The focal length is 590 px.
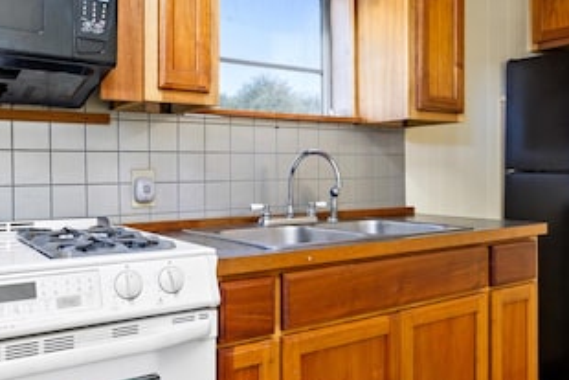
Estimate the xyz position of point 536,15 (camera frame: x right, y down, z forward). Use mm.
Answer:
(1403, -969, 3252)

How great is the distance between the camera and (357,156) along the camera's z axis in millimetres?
2564

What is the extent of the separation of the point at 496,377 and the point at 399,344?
0.53 metres

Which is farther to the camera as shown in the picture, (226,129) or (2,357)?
(226,129)

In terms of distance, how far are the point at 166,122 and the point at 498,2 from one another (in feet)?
6.70

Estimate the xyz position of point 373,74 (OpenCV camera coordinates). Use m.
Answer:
(0.38, -0.49, 2.47)

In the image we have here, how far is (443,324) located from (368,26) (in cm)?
128

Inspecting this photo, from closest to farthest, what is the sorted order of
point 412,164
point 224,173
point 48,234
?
point 48,234, point 224,173, point 412,164

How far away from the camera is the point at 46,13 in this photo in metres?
1.48

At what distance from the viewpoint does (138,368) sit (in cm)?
131

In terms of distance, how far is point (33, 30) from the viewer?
146 cm

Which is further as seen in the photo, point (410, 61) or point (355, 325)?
point (410, 61)

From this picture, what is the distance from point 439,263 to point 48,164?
125cm

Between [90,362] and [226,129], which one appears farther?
[226,129]

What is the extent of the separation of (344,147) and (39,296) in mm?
1589

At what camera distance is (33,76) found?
1571mm

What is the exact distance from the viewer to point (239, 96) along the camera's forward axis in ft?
7.65

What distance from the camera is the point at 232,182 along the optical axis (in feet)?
7.16

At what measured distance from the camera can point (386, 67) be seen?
2.42m

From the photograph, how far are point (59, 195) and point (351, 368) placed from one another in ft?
3.31

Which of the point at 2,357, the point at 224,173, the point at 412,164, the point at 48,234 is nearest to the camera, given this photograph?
the point at 2,357

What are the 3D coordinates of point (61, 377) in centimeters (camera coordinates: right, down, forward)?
(-45, 38, 120)

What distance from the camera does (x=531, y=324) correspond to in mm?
2224
